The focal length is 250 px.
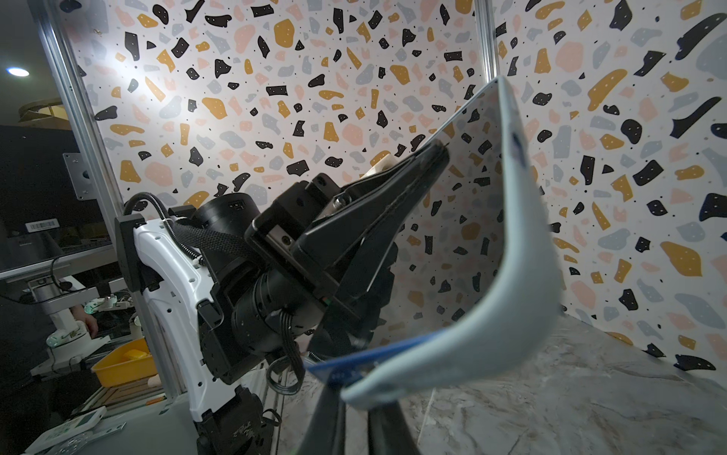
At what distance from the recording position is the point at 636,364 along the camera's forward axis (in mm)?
474

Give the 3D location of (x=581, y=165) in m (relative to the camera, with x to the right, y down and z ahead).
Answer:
(0.497, -0.125, 0.567)

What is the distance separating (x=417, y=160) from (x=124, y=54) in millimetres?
821

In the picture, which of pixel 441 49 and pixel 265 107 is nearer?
pixel 265 107

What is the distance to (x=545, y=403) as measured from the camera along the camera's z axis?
1.444 feet

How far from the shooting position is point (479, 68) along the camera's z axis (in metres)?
0.732

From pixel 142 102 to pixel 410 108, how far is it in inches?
26.67

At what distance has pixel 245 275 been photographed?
21.1cm

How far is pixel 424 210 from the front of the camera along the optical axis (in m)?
0.122

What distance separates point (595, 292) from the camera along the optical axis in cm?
59.1

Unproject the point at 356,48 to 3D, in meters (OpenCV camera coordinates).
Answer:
(-0.004, -0.449, 0.691)

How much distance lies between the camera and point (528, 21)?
2.000 feet

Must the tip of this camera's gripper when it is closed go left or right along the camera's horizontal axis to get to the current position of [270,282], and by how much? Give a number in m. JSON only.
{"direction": "left", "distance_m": 0.061}

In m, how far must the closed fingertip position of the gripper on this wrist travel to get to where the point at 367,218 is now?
0.062

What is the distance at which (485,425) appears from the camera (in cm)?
42.4

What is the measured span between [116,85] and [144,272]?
1.679 ft

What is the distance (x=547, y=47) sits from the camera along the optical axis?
1.912ft

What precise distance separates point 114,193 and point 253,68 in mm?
436

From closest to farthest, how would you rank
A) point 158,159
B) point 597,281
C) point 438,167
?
point 438,167, point 597,281, point 158,159

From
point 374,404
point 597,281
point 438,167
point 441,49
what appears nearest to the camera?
point 374,404

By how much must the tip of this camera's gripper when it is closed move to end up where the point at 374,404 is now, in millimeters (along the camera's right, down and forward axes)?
(4, -5, -26)

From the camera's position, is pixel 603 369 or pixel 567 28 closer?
pixel 603 369

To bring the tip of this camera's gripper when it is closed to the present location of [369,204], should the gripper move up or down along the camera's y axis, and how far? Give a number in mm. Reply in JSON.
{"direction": "up", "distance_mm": 60}

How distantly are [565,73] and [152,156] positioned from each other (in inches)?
38.32

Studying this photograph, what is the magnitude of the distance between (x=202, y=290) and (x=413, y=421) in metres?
0.420

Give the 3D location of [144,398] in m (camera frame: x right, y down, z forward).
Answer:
(-0.576, 0.434, 0.686)

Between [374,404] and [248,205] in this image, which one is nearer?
[374,404]
